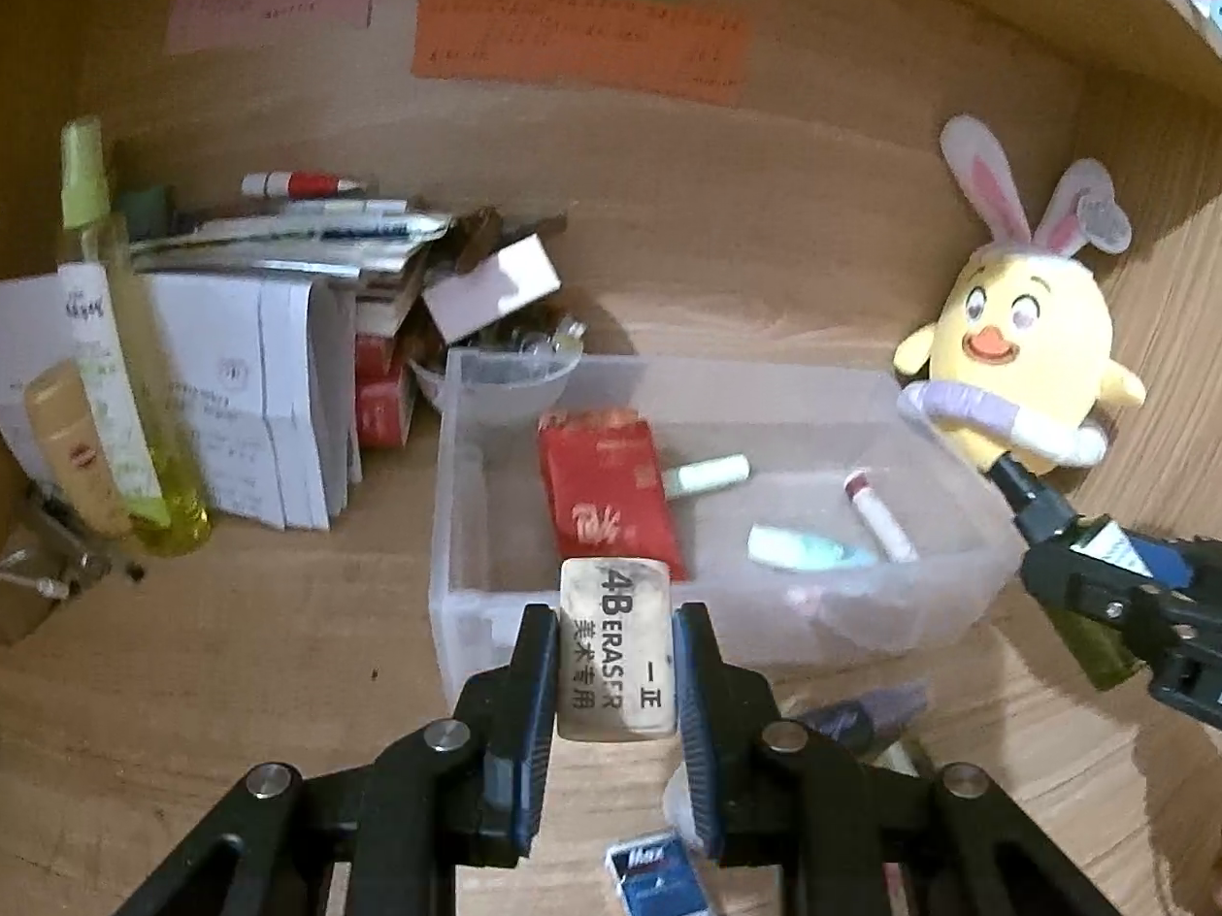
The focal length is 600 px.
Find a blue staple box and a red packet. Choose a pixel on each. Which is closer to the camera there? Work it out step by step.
Blue staple box: pixel (668, 900), depth ≈ 16.0 cm
Red packet: pixel (611, 496), depth ≈ 28.3 cm
Comparison: 16.0 < 28.3
Closer to the camera: blue staple box
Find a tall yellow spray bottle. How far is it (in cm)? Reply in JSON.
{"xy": [116, 387], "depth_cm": 19.3}
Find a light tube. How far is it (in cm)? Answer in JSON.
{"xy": [707, 476], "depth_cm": 33.6}
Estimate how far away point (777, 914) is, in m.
0.162
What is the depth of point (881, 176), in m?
0.376
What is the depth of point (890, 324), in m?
0.458
